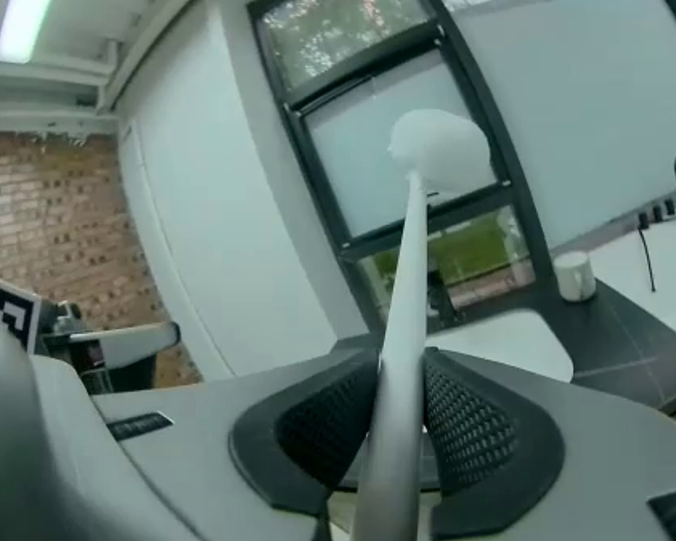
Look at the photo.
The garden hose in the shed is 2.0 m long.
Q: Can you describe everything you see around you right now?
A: Two dark, textured gripper fingers are in front of me, with a pale stick-like object with a rounded white end standing up between them. Beyond it are a dark-framed window with greenery outside, a white mug on a dark surface, and white wall panels. A brick wall and a bright ceiling light are off to the left.
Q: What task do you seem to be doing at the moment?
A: I seem to be holding up a long pale object with a rounded white end in my gripper.
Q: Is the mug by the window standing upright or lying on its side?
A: Standing upright
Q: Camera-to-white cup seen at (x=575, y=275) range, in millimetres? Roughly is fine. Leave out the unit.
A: 423
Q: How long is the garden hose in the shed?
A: 2.0 m
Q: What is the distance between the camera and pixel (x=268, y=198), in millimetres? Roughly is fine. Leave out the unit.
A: 1162
